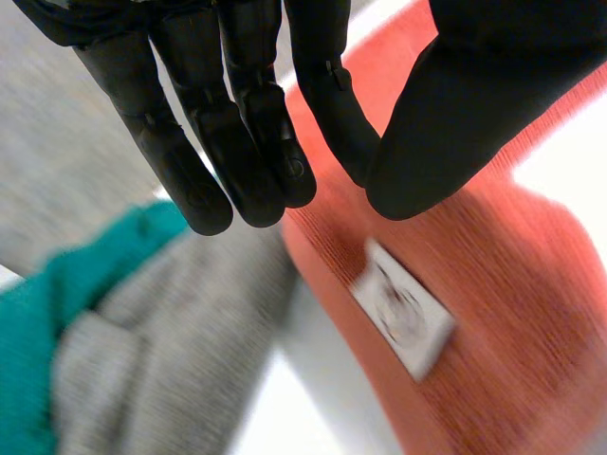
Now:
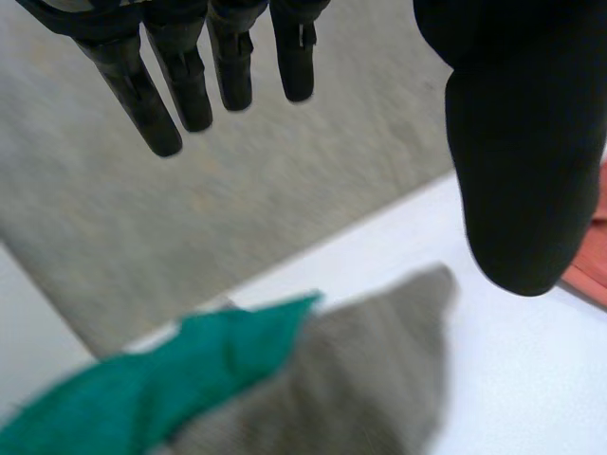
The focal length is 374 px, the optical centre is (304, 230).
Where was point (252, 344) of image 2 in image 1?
[165, 217]
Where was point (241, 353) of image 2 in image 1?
[154, 226]
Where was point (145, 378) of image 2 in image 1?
[52, 263]
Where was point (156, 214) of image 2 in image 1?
[45, 125]
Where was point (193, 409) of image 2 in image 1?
[109, 279]
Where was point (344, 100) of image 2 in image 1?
out of view
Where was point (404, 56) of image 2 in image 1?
out of view
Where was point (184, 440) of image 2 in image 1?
[107, 306]
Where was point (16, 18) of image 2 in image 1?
out of view
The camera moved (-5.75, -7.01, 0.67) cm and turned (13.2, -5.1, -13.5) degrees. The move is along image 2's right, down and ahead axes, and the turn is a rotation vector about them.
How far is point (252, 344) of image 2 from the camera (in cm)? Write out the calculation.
In image 1: (165, 217)
Lens distortion: small
Corrected for the turn = (165, 217) rotated by (-13.2, 5.1, 13.5) degrees = (197, 274)
Shift in y = 274 - 344 = -70 px
Pixels from centre = 274 - 230 = 44 px
Depth = (focal length × move down - pixels from centre × move ahead) / shift = (374 × (-7.01) - 44 × 0.67) / (-70) = (-2621.74 - 29.48) / (-70) = -2651.22 / (-70) = 37.9 cm
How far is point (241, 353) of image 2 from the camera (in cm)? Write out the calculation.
In image 1: (154, 226)
Lens distortion: small
Corrected for the turn = (154, 226) rotated by (-13.2, 5.1, 13.5) degrees = (184, 281)
Shift in y = 281 - 353 = -72 px
Pixels from centre = 281 - 230 = 51 px
Depth = (focal length × move down - pixels from centre × move ahead) / shift = (374 × (-7.01) - 51 × 0.67) / (-72) = (-2621.74 - 34.17) / (-72) = -2655.91 / (-72) = 36.9 cm
